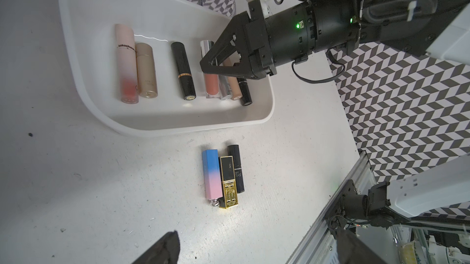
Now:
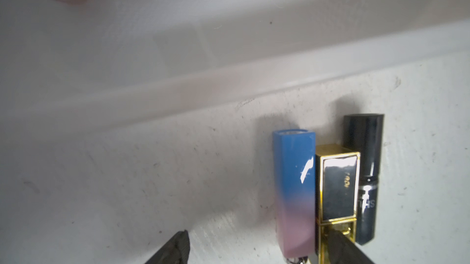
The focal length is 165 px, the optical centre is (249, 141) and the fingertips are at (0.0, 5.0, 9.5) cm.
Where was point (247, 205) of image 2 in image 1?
[192, 184]
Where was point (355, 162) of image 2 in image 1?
[231, 159]
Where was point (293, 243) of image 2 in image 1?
[213, 192]
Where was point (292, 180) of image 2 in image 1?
[211, 166]
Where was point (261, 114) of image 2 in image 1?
[196, 145]
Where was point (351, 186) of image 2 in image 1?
[231, 167]
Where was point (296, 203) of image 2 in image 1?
[213, 175]
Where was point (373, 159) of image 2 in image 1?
[237, 158]
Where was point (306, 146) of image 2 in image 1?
[214, 153]
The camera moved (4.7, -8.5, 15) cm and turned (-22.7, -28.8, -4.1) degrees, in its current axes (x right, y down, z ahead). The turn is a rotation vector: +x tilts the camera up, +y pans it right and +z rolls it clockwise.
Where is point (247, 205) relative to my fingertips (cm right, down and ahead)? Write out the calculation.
Same point in image 1: (192, 184)
Lens distortion: small
Corrected for the turn = (192, 184) rotated by (22.7, 28.8, 4.1) degrees = (278, 115)
Shift in y = 115 - 205 = -90 px
Pixels from centre = 115 - 141 = -26 px
Depth = (focal length * move down - pixels from centre * move ahead) / shift = (165 * (-8.5) - (-26) * 15) / (-90) = (-1402.5 - (-390)) / (-90) = -1012.5 / (-90) = 11.2 cm
Right of the camera: about -0.2 cm
Down from the camera: about 4.1 cm
Offset = (right, down, depth) - fingertips = (-0.2, 4.1, 11.2) - (0.0, 5.0, 9.5) = (-0.2, -0.9, 1.7) cm
Between the fingers? no
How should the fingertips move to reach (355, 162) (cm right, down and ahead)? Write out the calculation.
Same point in image 1: (231, 159)
Lens distortion: small
Corrected for the turn = (231, 159) rotated by (22.7, 28.8, 4.1) degrees = (321, 91)
Shift in y = 91 - 162 = -71 px
Pixels from centre = 91 - 141 = -50 px
Depth = (focal length * move down - pixels from centre * move ahead) / shift = (165 * (-8.5) - (-50) * 15) / (-71) = (-1402.5 - (-750)) / (-71) = -652.5 / (-71) = 9.2 cm
Right of the camera = (x - centre x) * depth / focal length = (355 - 249) * 9.2 / 165 = 5.9 cm
Down from the camera = (y - centre y) * depth / focal length = (162 - 141) * 9.2 / 165 = 1.2 cm
Offset = (right, down, depth) - fingertips = (5.9, 1.2, 9.2) - (0.0, 5.0, 9.5) = (5.9, -3.8, -0.3) cm
Between the fingers? no
